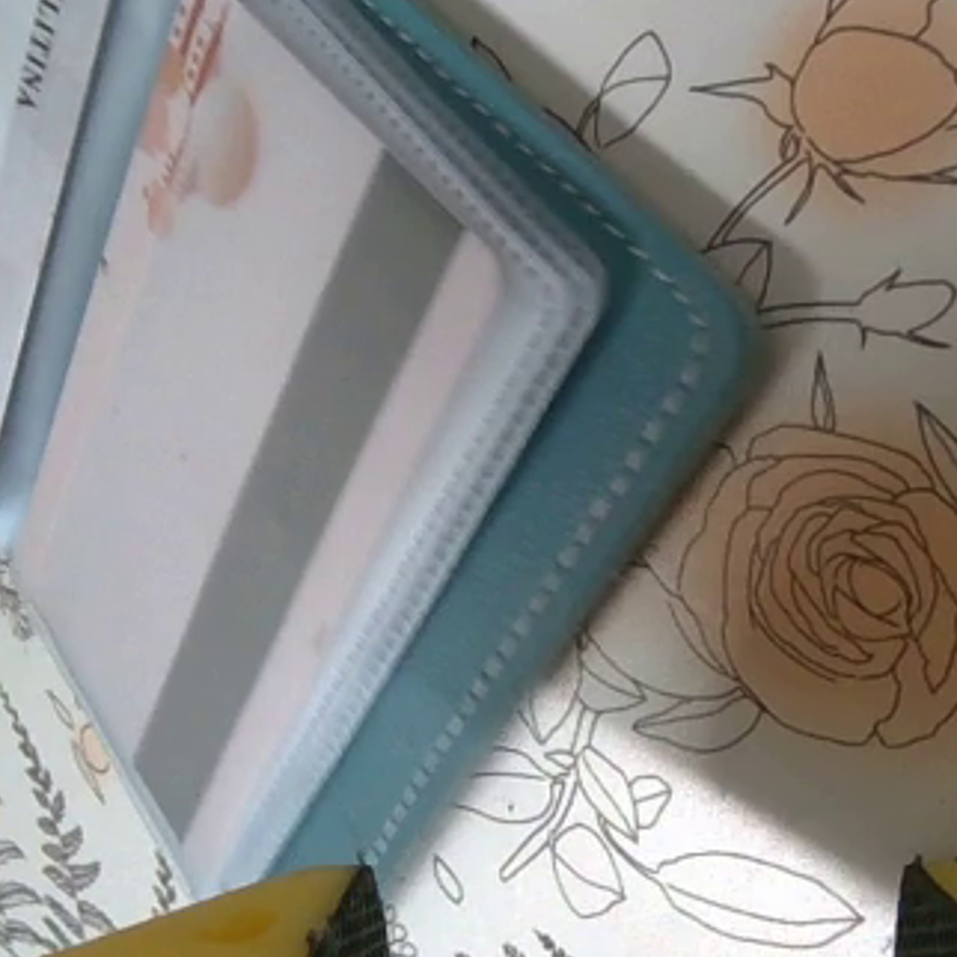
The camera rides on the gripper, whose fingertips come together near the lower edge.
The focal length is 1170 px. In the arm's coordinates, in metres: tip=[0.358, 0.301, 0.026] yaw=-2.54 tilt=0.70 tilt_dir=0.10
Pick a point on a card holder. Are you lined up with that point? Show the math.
Card holder: at (598, 506)
Going straight down, the gripper lands at: (731, 854)
Gap right in the picture ≈ -0.010 m
Gap up in the picture ≈ 0.032 m
Picture right, in the arm's axes = (cos(yaw), sin(yaw)) = (cos(-2.54), sin(-2.54)) = (-0.824, -0.566)
Picture up, in the arm's axes = (-sin(yaw), cos(yaw)) = (0.566, -0.824)
Move = gap right × picture right + gap up × picture up = -0.010 × (-0.824, -0.566) + 0.032 × (0.566, -0.824) = (0.026, -0.021) m
Target = tip + move = (0.358, 0.301) + (0.026, -0.021) = (0.384, 0.280) m
Length of the move = √(0.026² + (-0.021)²) = 0.033 m
Lined up (within 0.02 m)? 0.033 ≥ 0.02, so no
